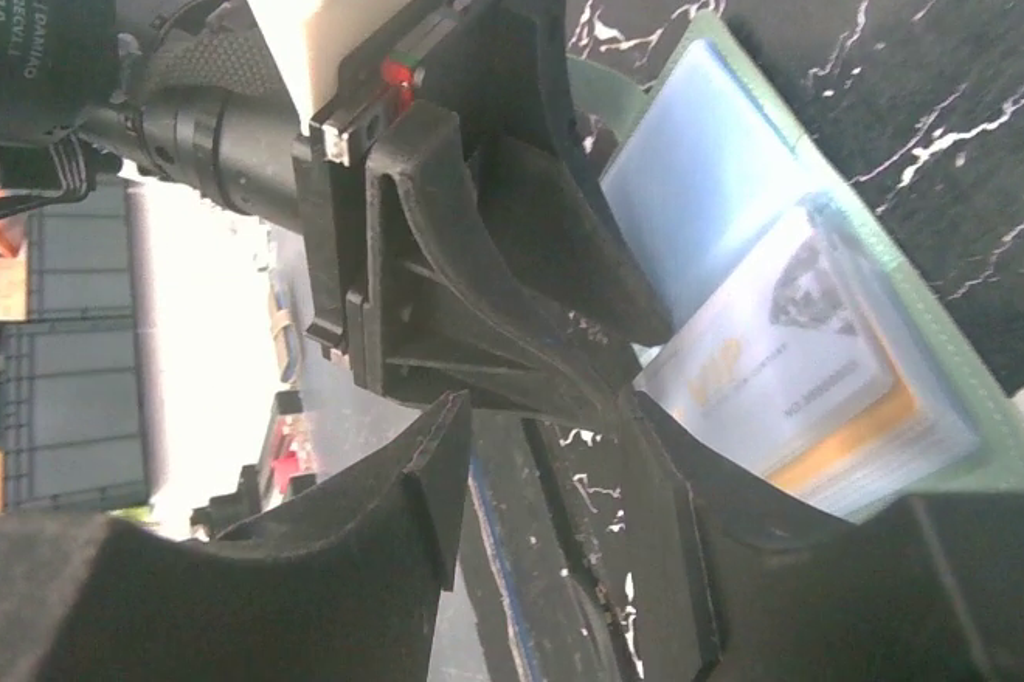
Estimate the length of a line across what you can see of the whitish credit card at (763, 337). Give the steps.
True size ≈ 5.0 cm
Endpoints: (714, 293), (852, 416)
Apparent size = sqrt((852 - 714)^2 + (416 - 293)^2) = 185 px
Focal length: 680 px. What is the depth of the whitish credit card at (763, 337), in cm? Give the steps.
Depth = focal length * true size / apparent size = 680 * 5.0 / 185 = 18.4 cm
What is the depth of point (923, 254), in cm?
16.0
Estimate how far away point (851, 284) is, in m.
0.16
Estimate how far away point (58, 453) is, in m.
1.95
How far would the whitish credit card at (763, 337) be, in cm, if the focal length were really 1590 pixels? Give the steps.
Depth = focal length * true size / apparent size = 1590 * 5.0 / 185 = 43.0 cm
